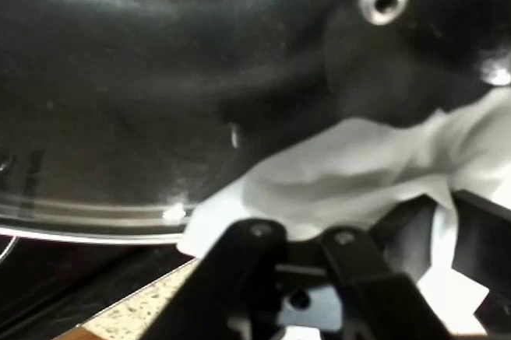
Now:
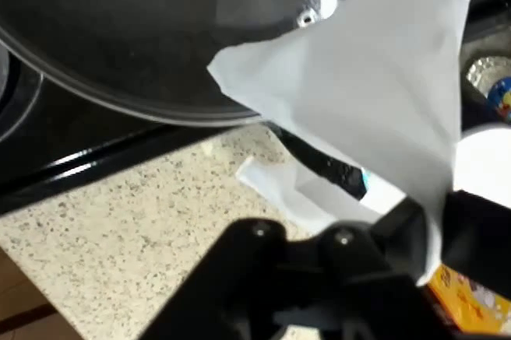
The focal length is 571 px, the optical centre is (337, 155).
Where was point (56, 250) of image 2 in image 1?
hidden
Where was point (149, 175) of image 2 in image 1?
hidden
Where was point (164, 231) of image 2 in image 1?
hidden
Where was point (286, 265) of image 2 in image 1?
on the gripper
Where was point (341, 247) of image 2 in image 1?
on the gripper
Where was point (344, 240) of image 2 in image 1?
on the gripper
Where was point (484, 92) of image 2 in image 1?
out of view
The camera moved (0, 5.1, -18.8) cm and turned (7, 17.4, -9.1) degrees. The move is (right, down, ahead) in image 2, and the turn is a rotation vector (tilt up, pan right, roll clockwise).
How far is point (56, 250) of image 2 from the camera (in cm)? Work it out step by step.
In image 1: hidden, so can't triangulate
Depth ≈ 50.7 cm
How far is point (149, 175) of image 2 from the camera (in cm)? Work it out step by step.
In image 1: hidden, so can't triangulate
Depth ≈ 49.1 cm
